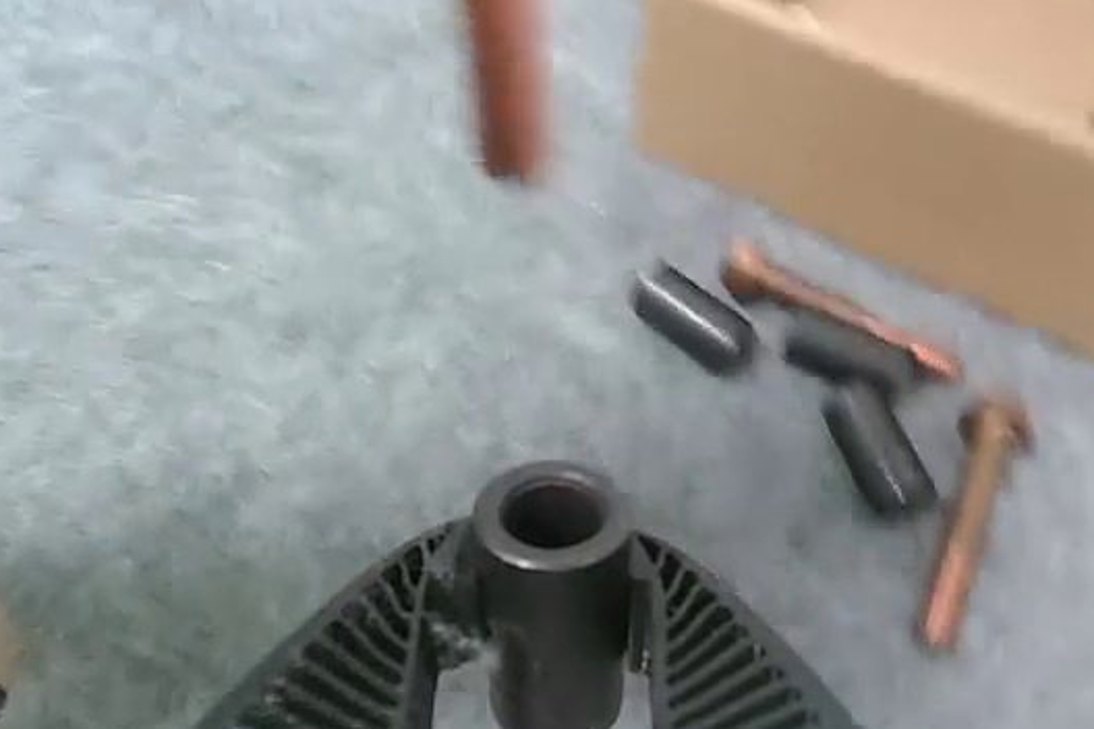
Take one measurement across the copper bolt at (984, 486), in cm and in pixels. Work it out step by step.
True size ~ 7.2 cm
Endpoints: (951, 648), (1003, 395)
Size in the image = sqrt((1003 - 951)**2 + (648 - 395)**2) = 258 px
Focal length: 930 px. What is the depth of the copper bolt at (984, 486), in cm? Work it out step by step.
Depth = focal length * true size / size in the image = 930 * 7.2 / 258 = 26.0 cm
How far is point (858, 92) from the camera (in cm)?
25.7
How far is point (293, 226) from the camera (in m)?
0.299
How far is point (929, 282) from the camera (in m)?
0.297
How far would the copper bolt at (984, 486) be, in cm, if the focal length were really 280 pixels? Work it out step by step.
Depth = focal length * true size / size in the image = 280 * 7.2 / 258 = 7.8 cm
